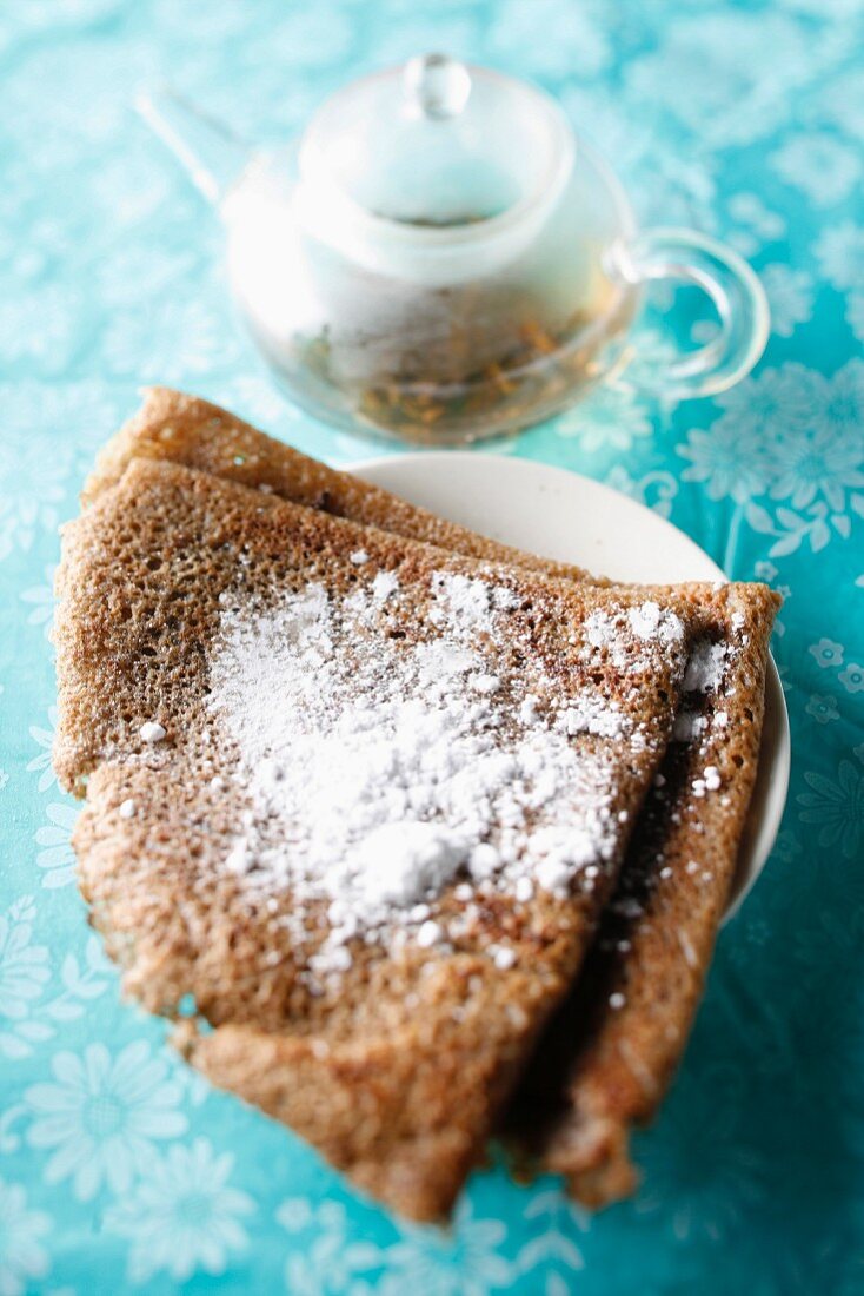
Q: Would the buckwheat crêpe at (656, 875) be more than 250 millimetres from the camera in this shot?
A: yes
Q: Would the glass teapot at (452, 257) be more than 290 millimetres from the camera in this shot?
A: yes
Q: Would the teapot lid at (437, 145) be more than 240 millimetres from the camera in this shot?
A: yes
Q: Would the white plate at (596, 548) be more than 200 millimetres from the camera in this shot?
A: yes
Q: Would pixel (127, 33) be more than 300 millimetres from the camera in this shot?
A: yes
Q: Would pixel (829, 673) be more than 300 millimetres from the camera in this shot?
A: yes
